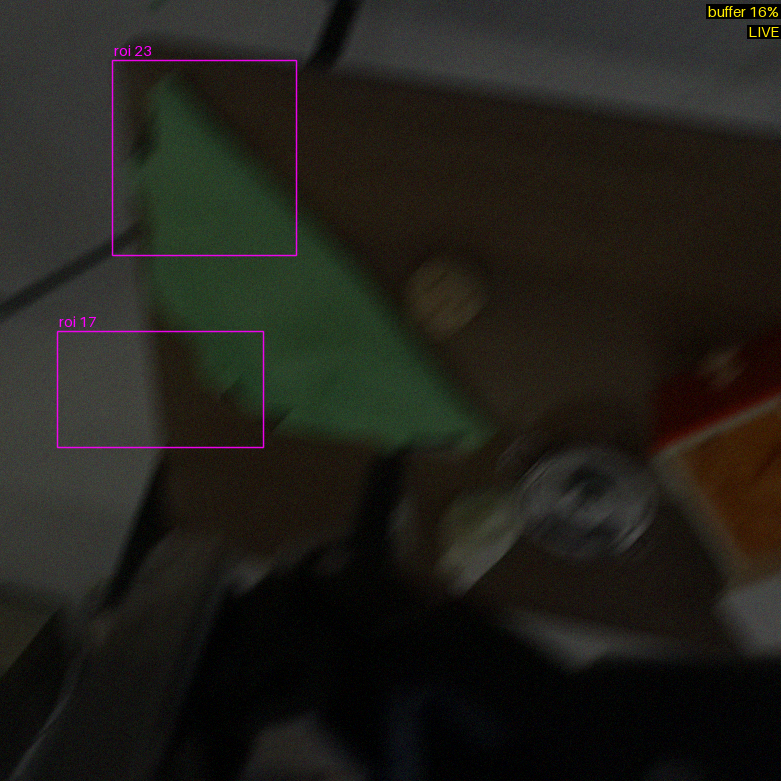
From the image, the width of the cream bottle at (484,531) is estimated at 59 mm.
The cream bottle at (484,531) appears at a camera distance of 642 mm.
